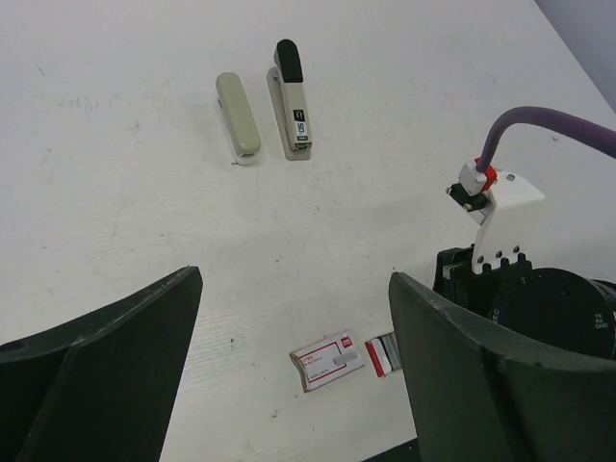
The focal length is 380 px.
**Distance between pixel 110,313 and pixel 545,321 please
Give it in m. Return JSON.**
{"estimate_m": 0.177}

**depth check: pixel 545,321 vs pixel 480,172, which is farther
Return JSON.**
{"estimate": "pixel 480,172"}

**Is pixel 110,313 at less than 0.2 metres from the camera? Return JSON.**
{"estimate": true}

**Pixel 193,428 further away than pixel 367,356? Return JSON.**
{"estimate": false}

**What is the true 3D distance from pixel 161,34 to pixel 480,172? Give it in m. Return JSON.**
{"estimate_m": 0.468}

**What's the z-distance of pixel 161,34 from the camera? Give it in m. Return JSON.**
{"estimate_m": 0.510}

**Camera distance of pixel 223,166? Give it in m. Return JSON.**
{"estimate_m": 0.450}

